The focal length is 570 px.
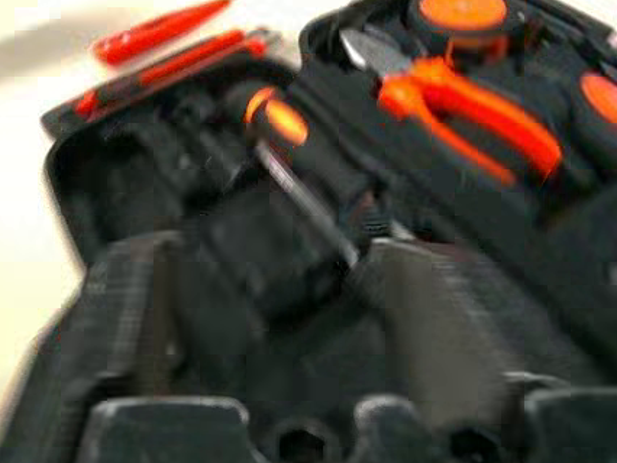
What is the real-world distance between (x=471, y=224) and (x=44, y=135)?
235 mm

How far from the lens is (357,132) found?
27.5cm

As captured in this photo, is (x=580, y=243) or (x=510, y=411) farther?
(x=580, y=243)

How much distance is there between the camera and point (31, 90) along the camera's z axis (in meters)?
0.341

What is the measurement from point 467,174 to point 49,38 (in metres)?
0.291

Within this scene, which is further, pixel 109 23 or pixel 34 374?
pixel 109 23

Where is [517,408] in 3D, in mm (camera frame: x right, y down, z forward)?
(25, 21, 71)

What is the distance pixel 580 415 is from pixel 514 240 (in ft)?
0.588

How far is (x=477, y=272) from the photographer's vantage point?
0.263ft

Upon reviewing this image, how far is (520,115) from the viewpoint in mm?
277

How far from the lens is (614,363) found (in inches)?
8.12

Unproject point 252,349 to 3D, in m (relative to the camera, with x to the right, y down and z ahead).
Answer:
(-0.021, 0.045, 0.221)

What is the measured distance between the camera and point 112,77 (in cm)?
34.7

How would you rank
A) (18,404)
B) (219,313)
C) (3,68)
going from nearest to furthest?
(18,404), (219,313), (3,68)

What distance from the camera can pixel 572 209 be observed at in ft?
0.833

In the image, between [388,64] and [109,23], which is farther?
[109,23]

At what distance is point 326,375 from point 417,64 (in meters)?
0.175

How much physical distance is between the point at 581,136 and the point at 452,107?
0.057 m

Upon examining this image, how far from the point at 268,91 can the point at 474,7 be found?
123mm

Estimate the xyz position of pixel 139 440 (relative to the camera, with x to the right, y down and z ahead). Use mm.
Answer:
(-17, 22, 58)

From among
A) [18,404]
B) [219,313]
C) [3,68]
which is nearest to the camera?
[18,404]

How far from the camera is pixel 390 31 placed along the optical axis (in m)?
0.328

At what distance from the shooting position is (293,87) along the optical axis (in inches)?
11.86
